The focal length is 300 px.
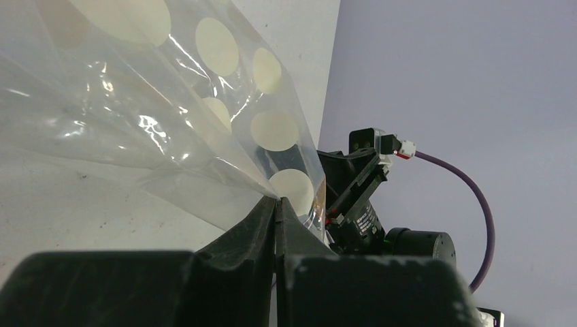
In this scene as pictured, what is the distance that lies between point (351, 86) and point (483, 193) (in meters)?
0.39

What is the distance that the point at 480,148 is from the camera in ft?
2.10

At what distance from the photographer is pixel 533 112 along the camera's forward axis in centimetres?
59.2

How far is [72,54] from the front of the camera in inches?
7.78

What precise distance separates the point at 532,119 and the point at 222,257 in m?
0.74

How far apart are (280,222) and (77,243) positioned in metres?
0.20

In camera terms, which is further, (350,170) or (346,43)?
(346,43)

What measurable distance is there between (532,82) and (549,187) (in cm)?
21.6

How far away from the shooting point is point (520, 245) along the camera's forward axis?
0.64m

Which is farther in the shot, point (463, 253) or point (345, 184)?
point (463, 253)

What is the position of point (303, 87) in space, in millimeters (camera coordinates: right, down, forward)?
(31, -151, 561)

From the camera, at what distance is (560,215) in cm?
60.0

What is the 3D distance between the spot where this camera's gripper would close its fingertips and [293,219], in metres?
0.04

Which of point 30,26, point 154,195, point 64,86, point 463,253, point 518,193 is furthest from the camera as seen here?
point 463,253

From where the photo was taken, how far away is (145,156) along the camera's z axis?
10.10 inches

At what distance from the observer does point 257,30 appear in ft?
1.25

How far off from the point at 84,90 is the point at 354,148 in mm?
284

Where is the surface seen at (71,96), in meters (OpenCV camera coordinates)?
(-0.149, -0.049, 0.202)

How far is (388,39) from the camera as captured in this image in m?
0.68

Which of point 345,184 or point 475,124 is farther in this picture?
point 475,124

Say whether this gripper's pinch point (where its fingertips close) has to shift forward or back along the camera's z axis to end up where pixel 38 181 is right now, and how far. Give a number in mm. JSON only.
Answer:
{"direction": "forward", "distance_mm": 42}

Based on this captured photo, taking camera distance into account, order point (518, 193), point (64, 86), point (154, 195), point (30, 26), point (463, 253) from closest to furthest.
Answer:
1. point (30, 26)
2. point (64, 86)
3. point (154, 195)
4. point (518, 193)
5. point (463, 253)

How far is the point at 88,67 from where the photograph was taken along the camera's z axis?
0.21 metres

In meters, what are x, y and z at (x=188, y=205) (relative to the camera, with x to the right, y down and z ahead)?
(-0.108, 0.042, 0.321)

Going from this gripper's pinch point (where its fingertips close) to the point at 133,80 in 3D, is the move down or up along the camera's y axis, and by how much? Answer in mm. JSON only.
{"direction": "up", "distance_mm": 84}

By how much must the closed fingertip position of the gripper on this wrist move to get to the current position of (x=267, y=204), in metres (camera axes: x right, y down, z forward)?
(-0.003, -0.001, -0.024)

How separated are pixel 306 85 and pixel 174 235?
378 millimetres
